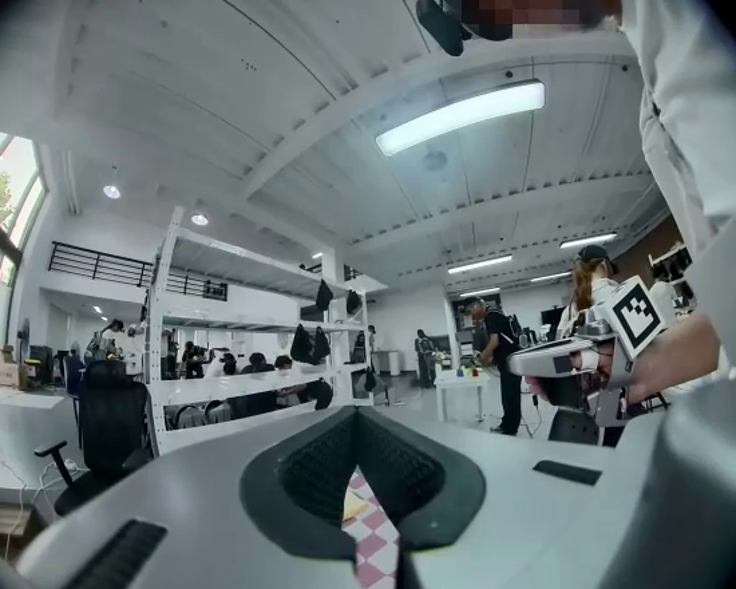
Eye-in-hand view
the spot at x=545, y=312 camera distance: 4.6 m
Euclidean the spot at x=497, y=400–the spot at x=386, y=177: 3.5 m
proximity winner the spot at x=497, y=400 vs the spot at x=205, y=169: The spot at x=205, y=169
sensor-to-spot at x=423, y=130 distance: 1.1 m
